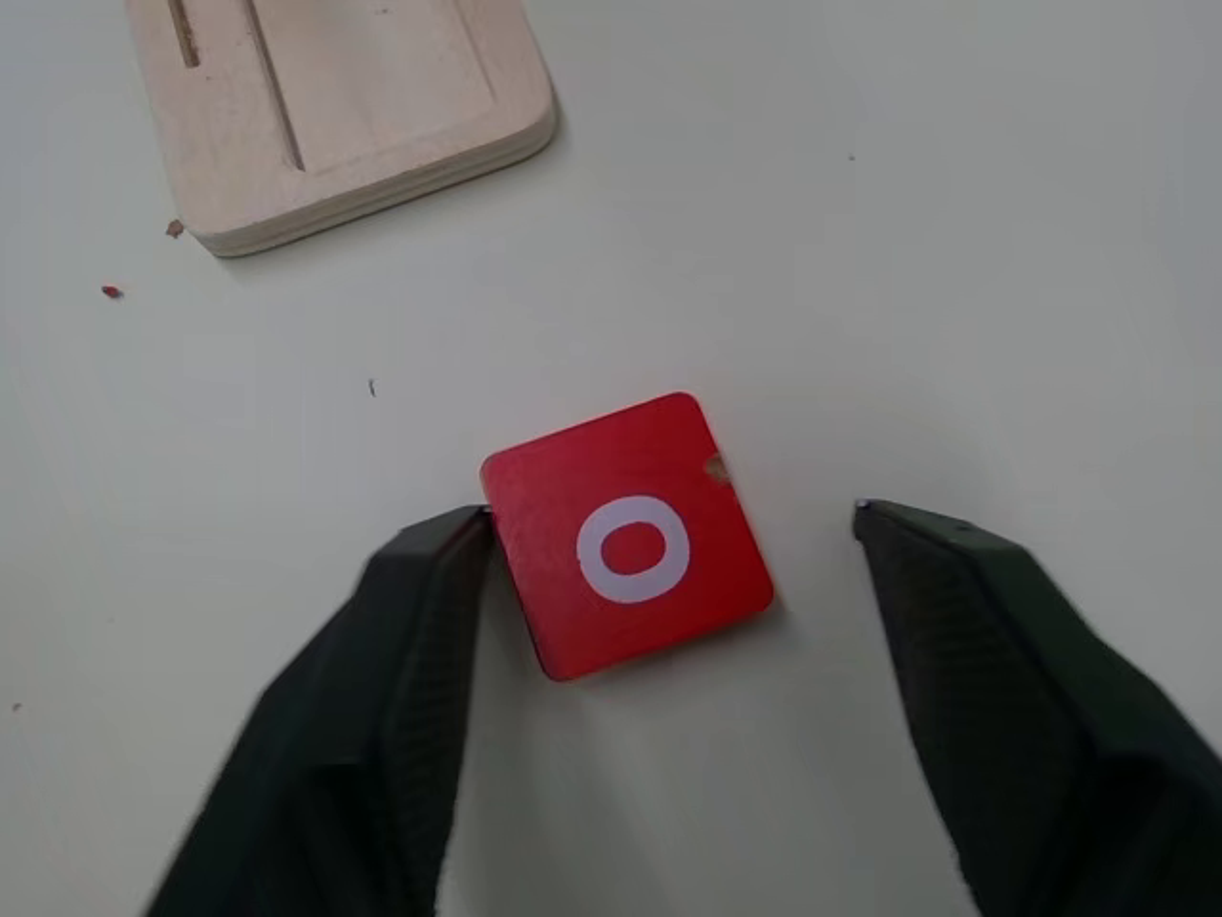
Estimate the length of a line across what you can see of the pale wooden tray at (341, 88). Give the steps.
Real size ~ 6.2 cm
Endpoints: (162, 133), (532, 42)
Size in the image = sqrt((532 - 162)**2 + (133 - 42)**2) = 381 px
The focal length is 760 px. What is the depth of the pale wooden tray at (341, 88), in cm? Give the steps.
Depth = focal length * real size / size in the image = 760 * 6.2 / 381 = 12.4 cm
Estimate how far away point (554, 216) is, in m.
0.12
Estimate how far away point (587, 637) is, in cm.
9.3
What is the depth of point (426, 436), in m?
0.11
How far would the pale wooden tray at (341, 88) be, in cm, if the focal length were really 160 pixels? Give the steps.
Depth = focal length * real size / size in the image = 160 * 6.2 / 381 = 2.6 cm
